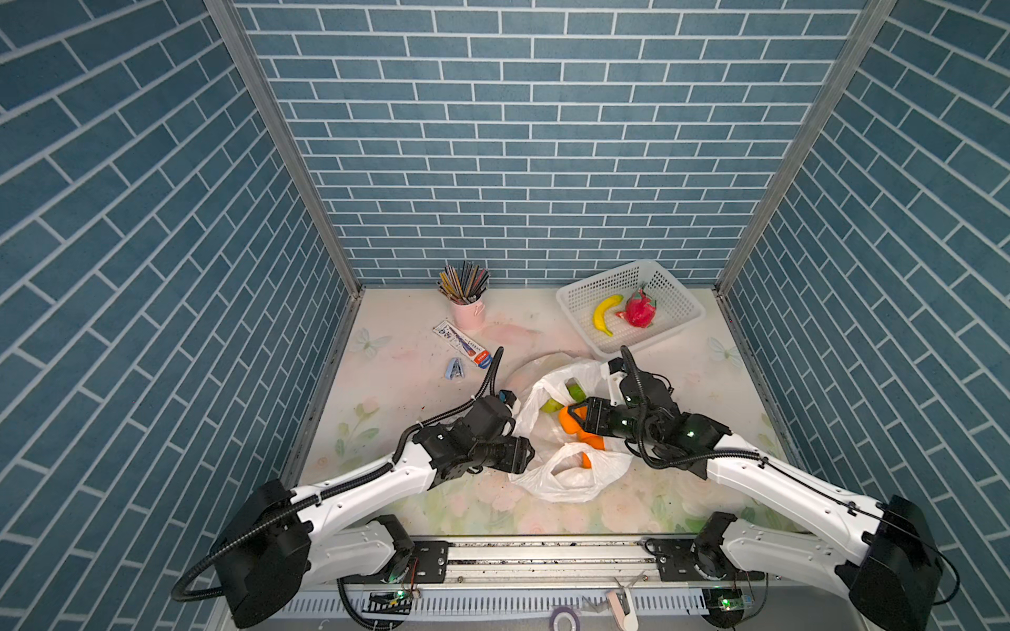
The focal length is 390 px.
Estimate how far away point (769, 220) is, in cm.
105.0
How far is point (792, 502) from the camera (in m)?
0.470
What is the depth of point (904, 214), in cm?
67.8
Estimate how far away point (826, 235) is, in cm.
85.0
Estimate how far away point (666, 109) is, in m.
0.857
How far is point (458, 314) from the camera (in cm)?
106.9
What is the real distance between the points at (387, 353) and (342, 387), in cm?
14.3
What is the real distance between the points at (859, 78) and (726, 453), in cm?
80.9
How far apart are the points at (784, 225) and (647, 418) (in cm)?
72.9
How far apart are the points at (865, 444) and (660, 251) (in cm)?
66.6
